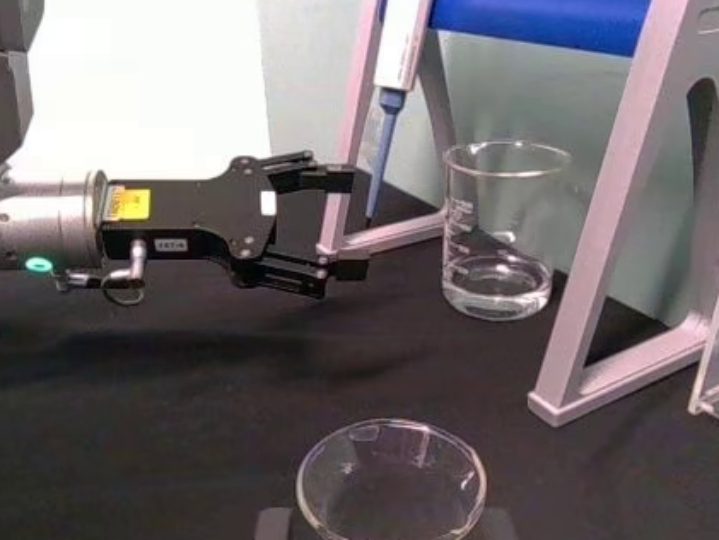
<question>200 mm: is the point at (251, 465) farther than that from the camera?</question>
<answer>Yes</answer>
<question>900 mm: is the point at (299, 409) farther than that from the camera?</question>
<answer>No</answer>
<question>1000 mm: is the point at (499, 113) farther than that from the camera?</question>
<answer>No</answer>
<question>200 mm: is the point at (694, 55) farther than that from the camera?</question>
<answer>Yes</answer>
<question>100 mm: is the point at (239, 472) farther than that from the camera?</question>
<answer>Yes</answer>
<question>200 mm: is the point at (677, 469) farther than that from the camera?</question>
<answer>Yes</answer>
